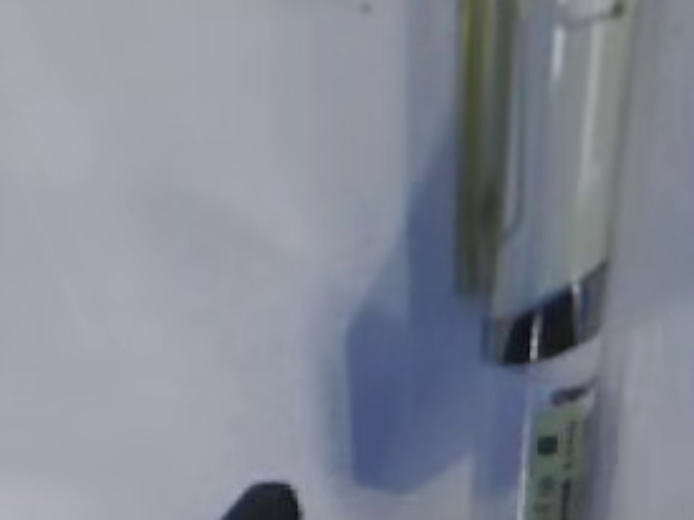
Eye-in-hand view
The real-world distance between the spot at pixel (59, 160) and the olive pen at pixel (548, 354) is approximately 2.0 inches.
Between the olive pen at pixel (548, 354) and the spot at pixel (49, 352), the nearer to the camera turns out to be the olive pen at pixel (548, 354).
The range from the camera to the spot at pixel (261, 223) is 4.9 inches.
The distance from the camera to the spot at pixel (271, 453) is 5.3 inches.
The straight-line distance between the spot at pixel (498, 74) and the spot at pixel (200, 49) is 1.1 inches.
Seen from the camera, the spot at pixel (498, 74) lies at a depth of 4.3 inches.
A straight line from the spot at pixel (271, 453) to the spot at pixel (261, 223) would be 1.1 inches long.
